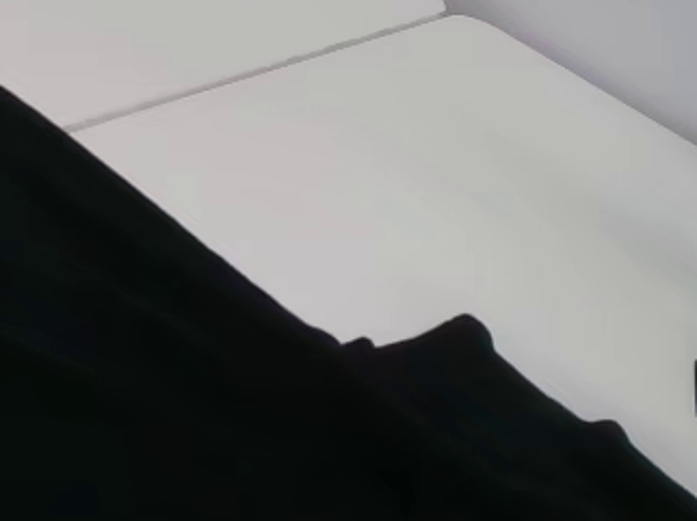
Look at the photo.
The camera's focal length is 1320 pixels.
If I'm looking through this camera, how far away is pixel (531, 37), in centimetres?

Its depth is about 84.7 cm.

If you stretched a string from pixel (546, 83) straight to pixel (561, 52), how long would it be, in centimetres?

Approximately 4.1 cm.

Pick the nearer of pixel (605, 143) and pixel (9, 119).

That's pixel (9, 119).

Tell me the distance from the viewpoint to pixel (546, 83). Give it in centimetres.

80.9 cm, roughly.

